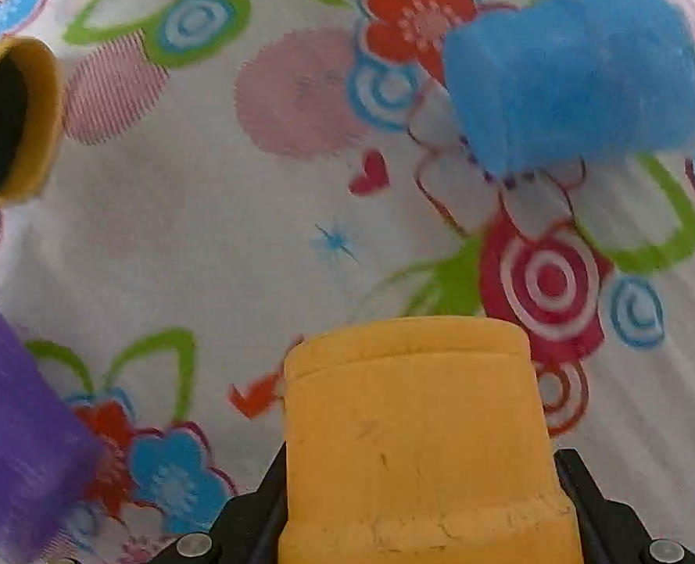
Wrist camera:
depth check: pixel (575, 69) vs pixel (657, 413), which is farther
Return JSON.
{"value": "pixel (657, 413)"}

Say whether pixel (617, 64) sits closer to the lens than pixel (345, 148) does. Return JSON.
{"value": true}

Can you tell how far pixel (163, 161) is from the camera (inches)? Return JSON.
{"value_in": 6.7}

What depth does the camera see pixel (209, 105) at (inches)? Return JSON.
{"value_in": 6.9}

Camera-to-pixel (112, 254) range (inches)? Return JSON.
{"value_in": 6.4}

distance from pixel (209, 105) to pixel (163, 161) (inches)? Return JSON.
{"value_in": 1.1}

